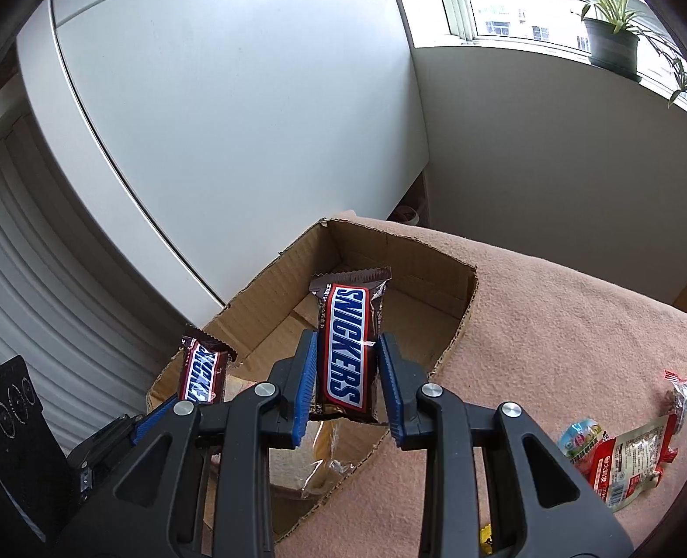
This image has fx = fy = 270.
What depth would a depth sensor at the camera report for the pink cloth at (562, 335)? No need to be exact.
7 in
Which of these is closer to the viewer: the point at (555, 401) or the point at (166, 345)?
the point at (555, 401)
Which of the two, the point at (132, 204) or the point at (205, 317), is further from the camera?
the point at (205, 317)
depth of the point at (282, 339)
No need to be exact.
10 in
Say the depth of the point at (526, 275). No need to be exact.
9 in
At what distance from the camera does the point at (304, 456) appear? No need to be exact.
6 in
